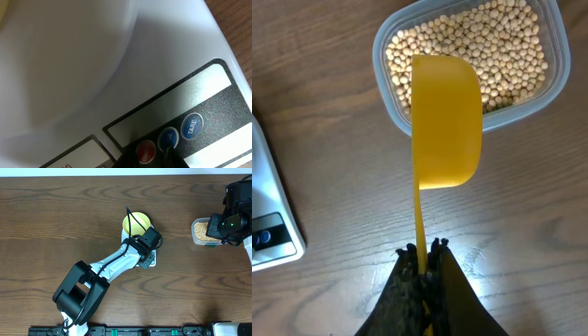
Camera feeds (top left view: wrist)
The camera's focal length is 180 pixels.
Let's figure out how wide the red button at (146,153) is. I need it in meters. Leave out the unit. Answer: 0.010
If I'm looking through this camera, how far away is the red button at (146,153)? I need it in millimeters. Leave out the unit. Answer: 95
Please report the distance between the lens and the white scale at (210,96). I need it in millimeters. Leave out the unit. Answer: 87
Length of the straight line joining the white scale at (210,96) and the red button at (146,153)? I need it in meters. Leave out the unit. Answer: 0.045
